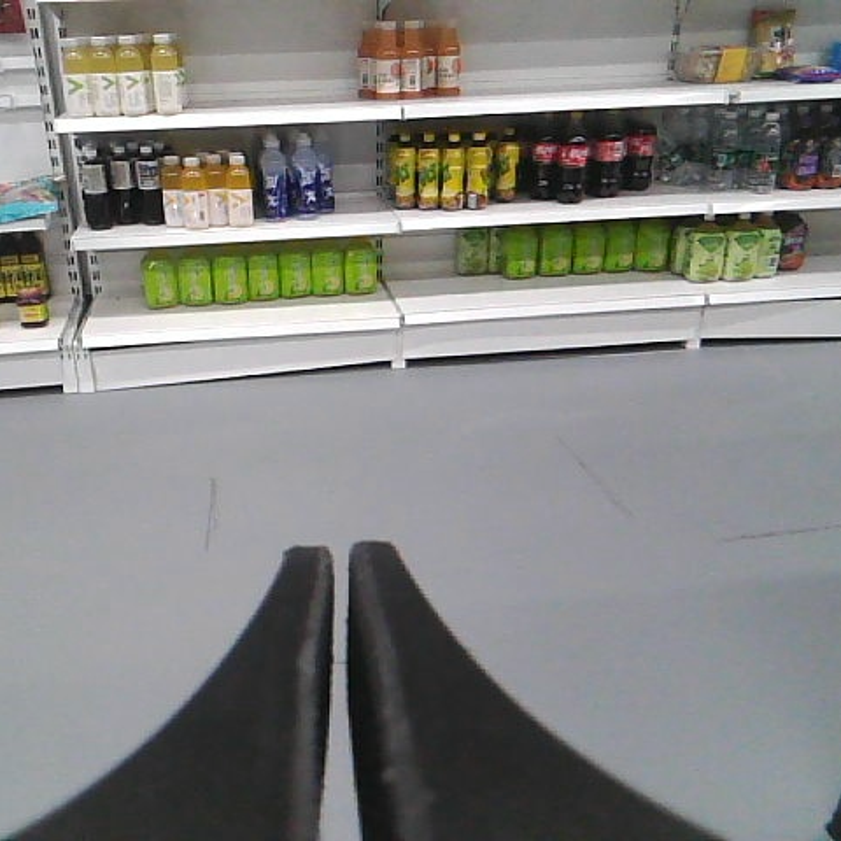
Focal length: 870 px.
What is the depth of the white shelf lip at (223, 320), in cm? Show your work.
Actual size ≈ 87.8 cm
Edges: (86, 324), (398, 315)
Size in the image = √((398 - 86)² + (324 - 315)²) = 312 px
Distance from the camera = focal length · actual size / size in the image = 870 · 87.8 / 312 = 244.8 cm
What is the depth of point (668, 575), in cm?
156.9
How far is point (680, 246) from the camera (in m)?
2.545
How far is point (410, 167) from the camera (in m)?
2.444
